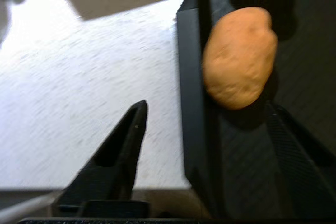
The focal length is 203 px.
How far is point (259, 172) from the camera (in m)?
0.21
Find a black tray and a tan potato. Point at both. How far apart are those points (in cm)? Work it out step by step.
Black tray: at (189, 93), depth ≈ 21.2 cm
Tan potato: at (239, 57), depth ≈ 16.9 cm
Offset across the image ≈ 4.9 cm
Depth offset = 21.2 - 16.9 = 4.3 cm
Straight-line distance = √(offset across the image² + depth offset²) = √(4.9² + 4.3²) = 6.5 cm
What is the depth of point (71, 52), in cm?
27.4
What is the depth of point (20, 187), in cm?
27.2
